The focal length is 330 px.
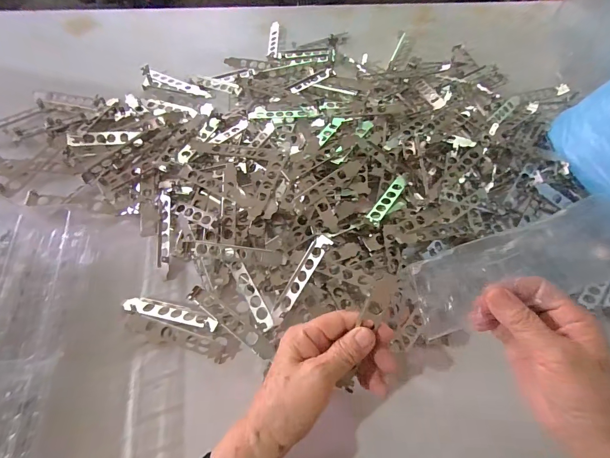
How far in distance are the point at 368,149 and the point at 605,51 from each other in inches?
18.90

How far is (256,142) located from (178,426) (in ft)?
1.183

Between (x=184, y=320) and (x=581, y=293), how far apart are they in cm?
48.3

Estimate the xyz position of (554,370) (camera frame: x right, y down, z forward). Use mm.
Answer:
(186, 106, 245)

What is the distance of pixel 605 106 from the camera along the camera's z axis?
1.404 feet

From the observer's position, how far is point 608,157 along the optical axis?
42.0 cm

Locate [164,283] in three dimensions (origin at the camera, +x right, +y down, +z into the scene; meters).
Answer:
(-0.172, 0.066, 0.398)

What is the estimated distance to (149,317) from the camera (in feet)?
1.225

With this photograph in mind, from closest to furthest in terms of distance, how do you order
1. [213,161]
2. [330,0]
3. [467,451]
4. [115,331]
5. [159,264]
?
[467,451]
[115,331]
[159,264]
[213,161]
[330,0]

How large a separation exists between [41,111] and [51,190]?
0.559 feet

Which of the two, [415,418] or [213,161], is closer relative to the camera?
[415,418]

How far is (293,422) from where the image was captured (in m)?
0.256

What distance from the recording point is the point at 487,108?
539 millimetres

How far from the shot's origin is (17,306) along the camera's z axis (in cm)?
34.9

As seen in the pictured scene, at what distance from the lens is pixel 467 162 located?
0.471 meters

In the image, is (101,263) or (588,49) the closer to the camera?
(101,263)

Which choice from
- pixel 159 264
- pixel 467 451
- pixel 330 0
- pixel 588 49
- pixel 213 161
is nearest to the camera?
pixel 467 451

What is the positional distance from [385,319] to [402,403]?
0.291 ft

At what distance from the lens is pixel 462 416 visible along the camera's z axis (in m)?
0.343

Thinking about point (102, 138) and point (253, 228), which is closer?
point (253, 228)

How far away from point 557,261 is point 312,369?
0.364 m

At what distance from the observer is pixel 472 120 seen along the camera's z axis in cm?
51.3

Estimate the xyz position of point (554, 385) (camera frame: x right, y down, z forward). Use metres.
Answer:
(0.187, 0.117, 0.244)
